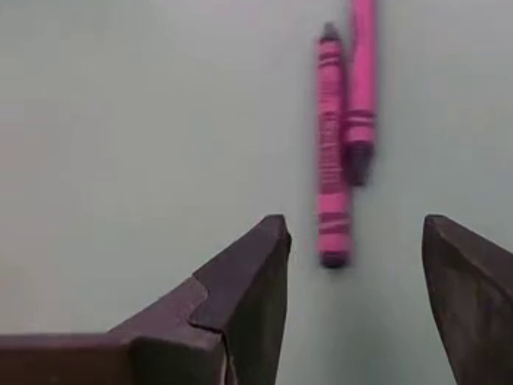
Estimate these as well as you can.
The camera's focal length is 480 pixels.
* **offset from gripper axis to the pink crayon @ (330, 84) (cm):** left by 0.4, up by 2.4
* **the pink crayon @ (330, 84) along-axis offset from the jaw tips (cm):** 5.9
